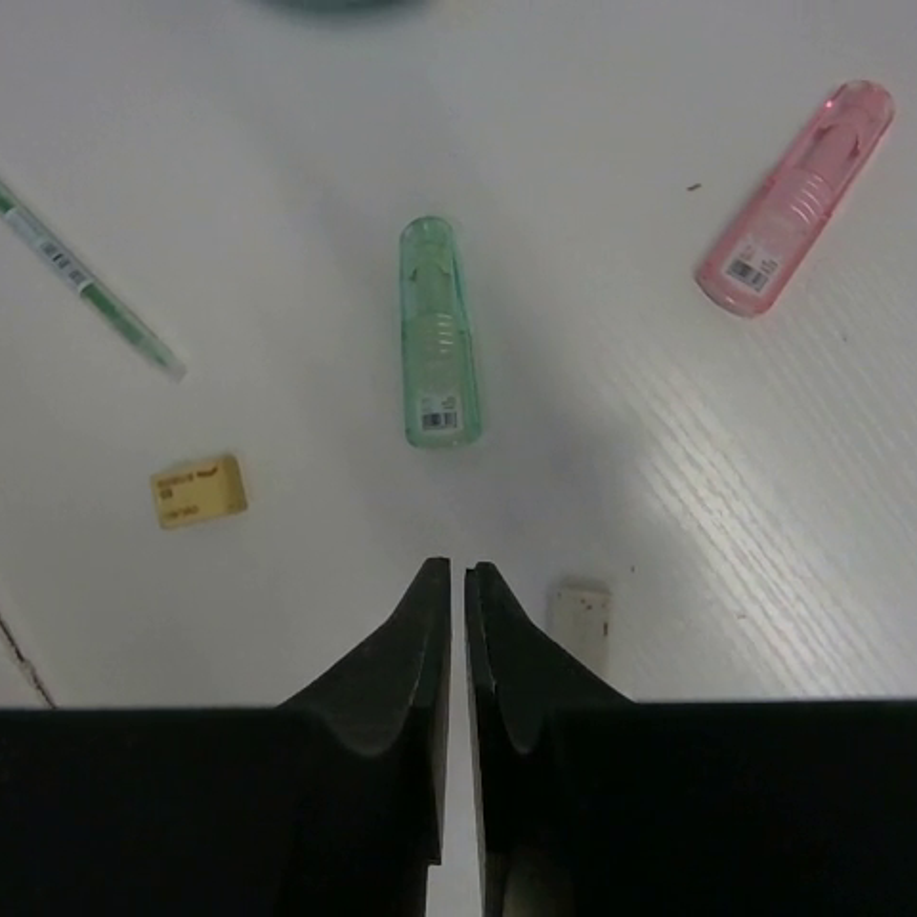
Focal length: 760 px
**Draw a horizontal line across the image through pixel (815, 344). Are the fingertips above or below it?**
The fingertips appear below pixel (815, 344) in the image.

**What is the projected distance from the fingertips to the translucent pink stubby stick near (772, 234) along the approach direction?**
Still 5.5 inches.

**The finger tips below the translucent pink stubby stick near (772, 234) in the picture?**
Yes.

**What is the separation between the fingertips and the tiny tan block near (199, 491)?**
I'd put it at 6.9 inches.

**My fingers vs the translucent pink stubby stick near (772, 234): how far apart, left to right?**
From here, 4.1 inches to the right.

